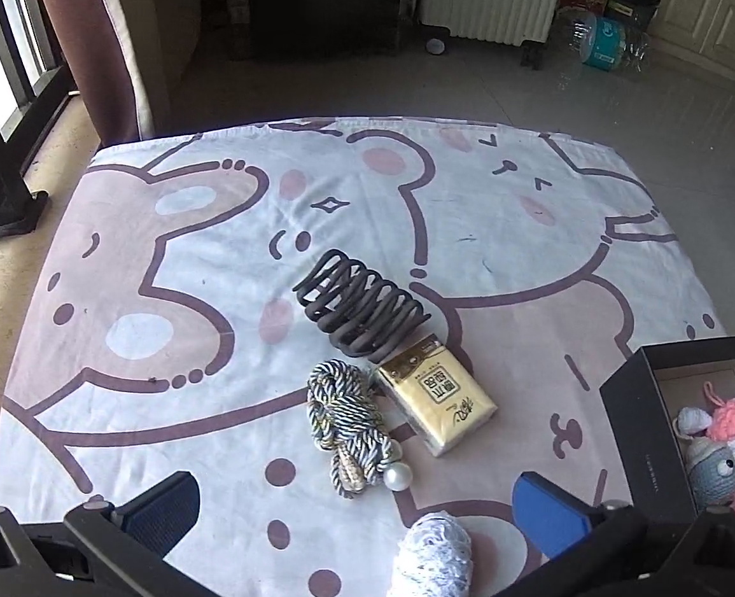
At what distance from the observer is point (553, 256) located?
0.45m

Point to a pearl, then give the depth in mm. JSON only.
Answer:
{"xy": [398, 477], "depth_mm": 285}

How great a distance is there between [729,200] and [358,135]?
985 millimetres

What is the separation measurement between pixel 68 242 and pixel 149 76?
0.24 metres

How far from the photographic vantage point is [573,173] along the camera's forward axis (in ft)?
1.81

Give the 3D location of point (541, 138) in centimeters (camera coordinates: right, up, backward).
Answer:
(22.7, 21.7, -57.5)

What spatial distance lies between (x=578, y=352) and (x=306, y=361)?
0.766 ft

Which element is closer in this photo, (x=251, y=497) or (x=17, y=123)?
(x=251, y=497)

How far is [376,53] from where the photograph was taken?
1086mm

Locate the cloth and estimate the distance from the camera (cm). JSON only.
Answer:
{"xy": [205, 258], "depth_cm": 42.6}

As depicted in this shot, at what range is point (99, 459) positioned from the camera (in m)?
0.31

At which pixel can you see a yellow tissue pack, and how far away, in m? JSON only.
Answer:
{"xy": [437, 401], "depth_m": 0.320}

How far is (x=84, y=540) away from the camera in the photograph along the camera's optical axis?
69 mm

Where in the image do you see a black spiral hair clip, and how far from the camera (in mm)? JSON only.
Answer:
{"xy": [361, 312], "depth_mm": 341}

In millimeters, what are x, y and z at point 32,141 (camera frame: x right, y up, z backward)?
(-485, 253, -549)

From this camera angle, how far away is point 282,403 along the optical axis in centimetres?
34.1

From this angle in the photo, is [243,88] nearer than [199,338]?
No

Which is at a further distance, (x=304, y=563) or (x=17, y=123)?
(x=17, y=123)

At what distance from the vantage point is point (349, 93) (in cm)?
95.7

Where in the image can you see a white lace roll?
[434,561]

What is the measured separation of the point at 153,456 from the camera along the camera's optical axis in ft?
1.02

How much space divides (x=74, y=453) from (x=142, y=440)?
2.47 inches
